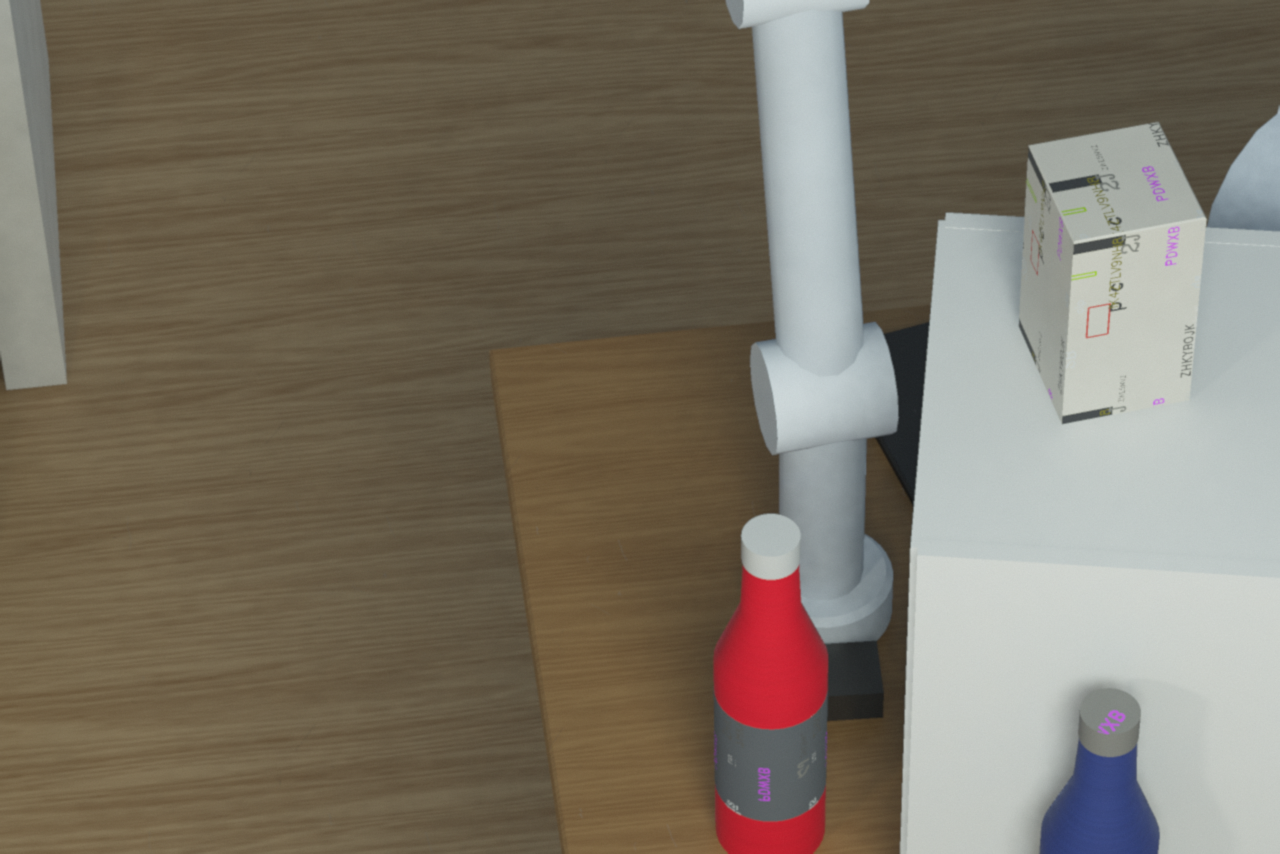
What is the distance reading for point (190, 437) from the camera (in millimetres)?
3657

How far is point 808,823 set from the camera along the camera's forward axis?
8.087ft

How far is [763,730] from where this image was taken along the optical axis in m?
2.40

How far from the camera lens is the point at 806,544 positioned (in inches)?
100.04

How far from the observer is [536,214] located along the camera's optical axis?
12.580 feet

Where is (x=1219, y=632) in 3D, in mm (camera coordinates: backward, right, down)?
(-2248, 284, 101)

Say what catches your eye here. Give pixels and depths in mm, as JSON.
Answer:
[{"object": "box", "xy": [1110, 272], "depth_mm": 2224}]

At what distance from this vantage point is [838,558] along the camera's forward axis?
2.55 metres

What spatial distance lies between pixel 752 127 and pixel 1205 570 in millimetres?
1726

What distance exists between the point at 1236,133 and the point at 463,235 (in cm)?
66.2

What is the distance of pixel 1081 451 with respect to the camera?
7.479 ft

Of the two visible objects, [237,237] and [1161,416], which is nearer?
[1161,416]

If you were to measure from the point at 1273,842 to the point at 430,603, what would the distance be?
1.27 m

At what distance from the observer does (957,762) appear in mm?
2338

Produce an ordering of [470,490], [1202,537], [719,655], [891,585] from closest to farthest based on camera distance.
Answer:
[1202,537], [719,655], [891,585], [470,490]

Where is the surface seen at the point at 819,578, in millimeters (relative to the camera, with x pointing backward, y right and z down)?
(-2558, 100, 84)

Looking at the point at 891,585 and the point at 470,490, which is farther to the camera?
the point at 470,490

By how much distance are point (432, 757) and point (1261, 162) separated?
1091 mm
